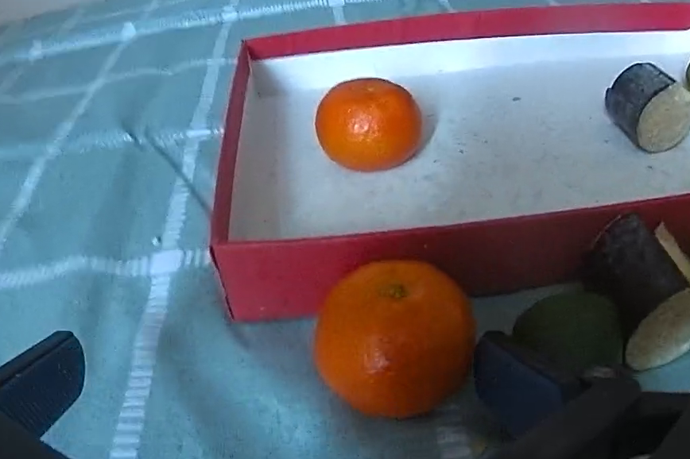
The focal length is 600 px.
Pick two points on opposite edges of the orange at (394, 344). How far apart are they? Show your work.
Real span: about 4.1 cm
Opposite edges: (394, 260), (394, 417)
Span in the image = 417 - 260 = 157 px
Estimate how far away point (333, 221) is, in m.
0.226
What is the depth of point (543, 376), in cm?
10.3
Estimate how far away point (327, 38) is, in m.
0.324
